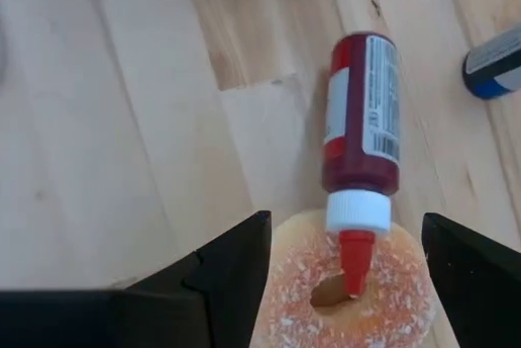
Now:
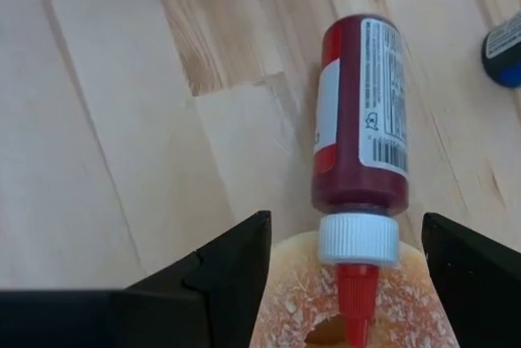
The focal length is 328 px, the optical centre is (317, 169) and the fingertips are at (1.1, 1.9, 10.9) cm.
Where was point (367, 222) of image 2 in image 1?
[366, 197]
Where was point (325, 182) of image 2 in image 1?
[333, 166]
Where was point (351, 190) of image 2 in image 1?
[355, 173]
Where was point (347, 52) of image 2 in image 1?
[355, 62]
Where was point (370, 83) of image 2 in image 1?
[372, 89]
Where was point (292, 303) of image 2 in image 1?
[302, 263]
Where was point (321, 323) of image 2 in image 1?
[324, 280]
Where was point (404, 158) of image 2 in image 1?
[397, 150]
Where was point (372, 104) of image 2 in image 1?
[373, 106]
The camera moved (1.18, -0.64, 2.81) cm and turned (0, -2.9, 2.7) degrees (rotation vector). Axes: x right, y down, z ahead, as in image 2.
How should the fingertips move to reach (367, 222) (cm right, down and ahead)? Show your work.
In image 1: (366, 197)
Lens distortion: small
Without the rotation = (366, 197) rotated by (0, 2.9, -2.7) degrees = (384, 194)
Parallax in y = 194 - 222 = -28 px
Pixels from centre = 194 - 169 = 25 px
Depth = (focal length * move down - pixels from centre * move ahead) / parallax = (328 * (-0.64) - 25 * 2.81) / (-28) = (-209.92 - 70.25) / (-28) = -280.17 / (-28) = 10.0 cm
Right of the camera = (x - centre x) * depth / focal length = (367 - 317) * 10.0 / 328 = 1.5 cm
Down from the camera = (y - centre y) * depth / focal length = (222 - 169) * 10.0 / 328 = 1.6 cm
From the fingertips = (right, down, depth) - fingertips = (1.5, 1.6, 10.0) - (1.1, 1.9, 10.9) = (0.4, -0.3, -0.9) cm
Would closing now pinch that exact spot? yes
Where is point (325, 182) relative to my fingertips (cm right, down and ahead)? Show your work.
In image 1: (333, 166)
Lens distortion: small
Without the rotation = (333, 166) rotated by (0, 2.9, -2.7) degrees = (350, 165)
Parallax in x = 350 - 325 = 25 px
Pixels from centre = 350 - 317 = 33 px
Depth = (focal length * move right - pixels from centre * move ahead) / parallax = (328 * 1.18 - 33 * 2.81) / 25 = (387.04 - 92.73) / 25 = 294.31 / 25 = 11.8 cm
Right of the camera = (x - centre x) * depth / focal length = (325 - 317) * 11.8 / 328 = 0.3 cm
Down from the camera = (y - centre y) * depth / focal length = (182 - 169) * 11.8 / 328 = 0.5 cm
From the fingertips = (right, down, depth) - fingertips = (0.3, 0.5, 11.8) - (1.1, 1.9, 10.9) = (-0.8, -1.4, 0.9) cm
Would closing now pinch that exact spot? maybe
